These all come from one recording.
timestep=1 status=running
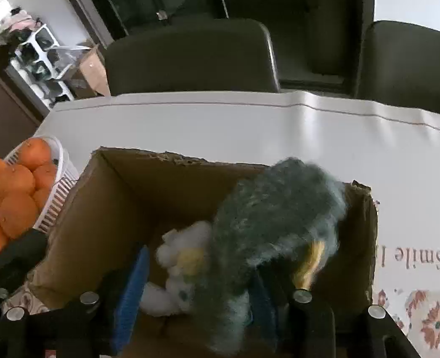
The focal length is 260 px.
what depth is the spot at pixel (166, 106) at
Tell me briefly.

Maybe 47.1 cm.

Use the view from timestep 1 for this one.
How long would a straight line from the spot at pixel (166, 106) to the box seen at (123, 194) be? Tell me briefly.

About 25.9 cm apart.

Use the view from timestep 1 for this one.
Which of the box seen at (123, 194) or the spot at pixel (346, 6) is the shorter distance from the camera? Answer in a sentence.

The box seen at (123, 194) is nearer.

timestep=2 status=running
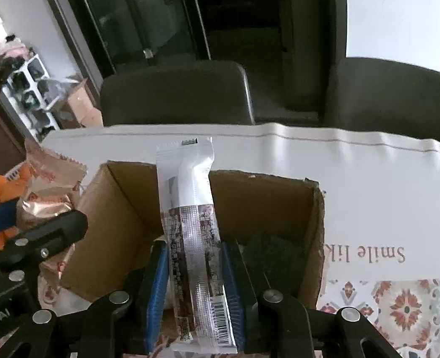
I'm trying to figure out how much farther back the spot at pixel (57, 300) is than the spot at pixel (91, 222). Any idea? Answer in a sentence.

I'd say 6.3 cm.

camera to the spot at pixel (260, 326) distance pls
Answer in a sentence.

It's roughly 7.0 cm from the lens.

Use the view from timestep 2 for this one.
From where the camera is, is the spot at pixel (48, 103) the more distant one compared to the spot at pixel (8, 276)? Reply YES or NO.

YES.

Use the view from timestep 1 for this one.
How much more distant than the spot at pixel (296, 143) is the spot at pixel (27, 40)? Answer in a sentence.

The spot at pixel (27, 40) is 73.9 cm farther back.

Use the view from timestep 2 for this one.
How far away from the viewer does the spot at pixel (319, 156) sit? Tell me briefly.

43.6 cm or so.

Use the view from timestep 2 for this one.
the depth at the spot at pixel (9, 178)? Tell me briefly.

Looks like 42.7 cm.

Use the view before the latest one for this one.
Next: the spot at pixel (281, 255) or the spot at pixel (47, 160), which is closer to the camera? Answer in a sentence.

The spot at pixel (281, 255) is closer to the camera.

